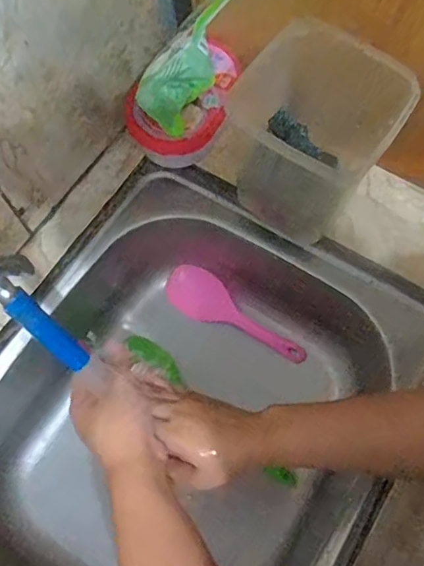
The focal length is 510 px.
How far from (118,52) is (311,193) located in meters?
0.238

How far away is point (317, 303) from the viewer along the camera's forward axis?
60.5 cm

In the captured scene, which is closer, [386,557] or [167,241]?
[386,557]

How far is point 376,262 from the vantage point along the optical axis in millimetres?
542

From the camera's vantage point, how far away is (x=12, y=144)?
0.450 m

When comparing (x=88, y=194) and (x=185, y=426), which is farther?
(x=88, y=194)

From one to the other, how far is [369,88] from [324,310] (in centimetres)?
24.9

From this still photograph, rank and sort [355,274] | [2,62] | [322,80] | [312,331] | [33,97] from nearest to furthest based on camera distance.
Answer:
[2,62], [33,97], [322,80], [355,274], [312,331]

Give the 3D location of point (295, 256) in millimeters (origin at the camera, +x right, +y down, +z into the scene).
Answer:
(93, -28, 565)

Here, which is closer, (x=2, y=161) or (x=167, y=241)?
(x=2, y=161)

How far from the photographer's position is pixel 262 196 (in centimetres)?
56.7

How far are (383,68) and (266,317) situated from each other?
312 mm

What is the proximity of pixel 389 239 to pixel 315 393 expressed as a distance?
0.215 metres

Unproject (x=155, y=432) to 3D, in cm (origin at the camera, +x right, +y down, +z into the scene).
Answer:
(-4.6, 12.3, 41.3)

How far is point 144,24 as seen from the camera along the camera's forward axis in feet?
1.736

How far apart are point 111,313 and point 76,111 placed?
0.258m

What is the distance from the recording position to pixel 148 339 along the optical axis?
667 mm

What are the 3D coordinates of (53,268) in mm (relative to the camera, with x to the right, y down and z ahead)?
(-168, -14, 549)

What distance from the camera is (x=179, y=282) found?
0.662 metres

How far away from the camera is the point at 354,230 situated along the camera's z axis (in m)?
0.551

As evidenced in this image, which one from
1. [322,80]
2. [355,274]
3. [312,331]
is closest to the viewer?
[322,80]

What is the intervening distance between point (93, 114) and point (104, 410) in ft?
0.998

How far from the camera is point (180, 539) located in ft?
1.106
